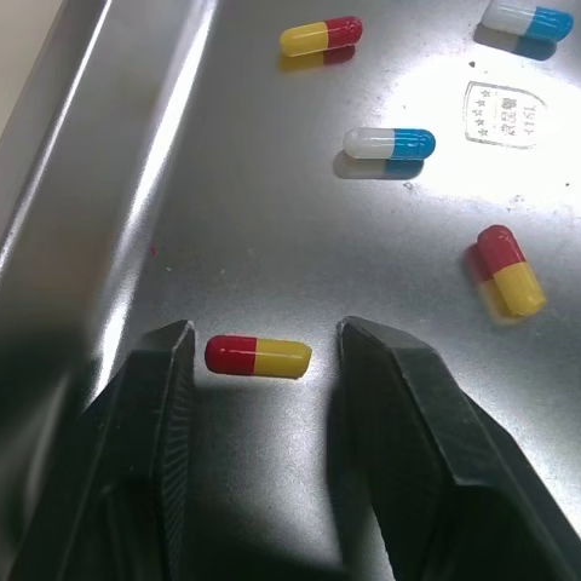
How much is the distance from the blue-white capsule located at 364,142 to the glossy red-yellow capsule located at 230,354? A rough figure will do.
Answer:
6 centimeters.
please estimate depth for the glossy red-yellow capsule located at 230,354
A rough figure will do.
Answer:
10 centimeters.
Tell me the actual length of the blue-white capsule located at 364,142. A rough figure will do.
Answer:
2 centimeters.
